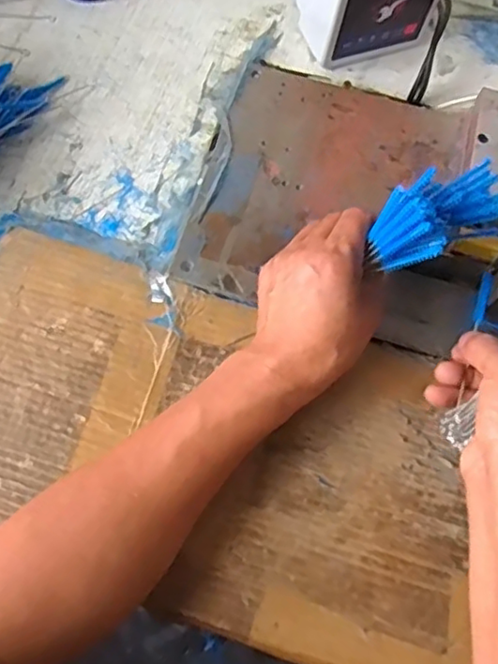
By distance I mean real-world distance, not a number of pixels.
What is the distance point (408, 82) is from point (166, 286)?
30.7 cm

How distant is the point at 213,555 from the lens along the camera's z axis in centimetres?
41.0

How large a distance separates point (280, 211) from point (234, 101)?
0.119 metres

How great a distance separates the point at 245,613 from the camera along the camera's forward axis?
40.1 centimetres

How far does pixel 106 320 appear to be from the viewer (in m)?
0.456

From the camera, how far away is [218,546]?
0.412m

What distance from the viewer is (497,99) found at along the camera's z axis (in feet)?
1.670

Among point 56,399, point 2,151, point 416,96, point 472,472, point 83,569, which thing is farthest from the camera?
point 416,96

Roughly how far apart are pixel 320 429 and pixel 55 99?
0.359m

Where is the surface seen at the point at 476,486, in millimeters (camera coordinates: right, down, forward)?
(132, 89, 374)

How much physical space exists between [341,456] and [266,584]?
0.097m

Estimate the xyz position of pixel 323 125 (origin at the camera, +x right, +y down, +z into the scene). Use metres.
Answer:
(0.065, -0.181, 0.530)

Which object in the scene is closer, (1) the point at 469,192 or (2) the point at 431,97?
(1) the point at 469,192

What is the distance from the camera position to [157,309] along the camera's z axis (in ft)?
1.517

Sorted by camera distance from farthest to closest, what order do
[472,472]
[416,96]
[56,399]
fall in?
[416,96] > [56,399] > [472,472]

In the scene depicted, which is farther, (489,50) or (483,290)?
(489,50)

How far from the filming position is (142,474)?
37.0 cm

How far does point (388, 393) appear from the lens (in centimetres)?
45.9

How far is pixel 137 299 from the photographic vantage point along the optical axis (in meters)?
0.463

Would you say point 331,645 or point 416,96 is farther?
point 416,96

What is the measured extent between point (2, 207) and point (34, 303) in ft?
0.306

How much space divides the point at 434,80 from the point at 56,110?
35.1cm

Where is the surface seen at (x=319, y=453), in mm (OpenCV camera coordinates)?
(48, 83, 437)
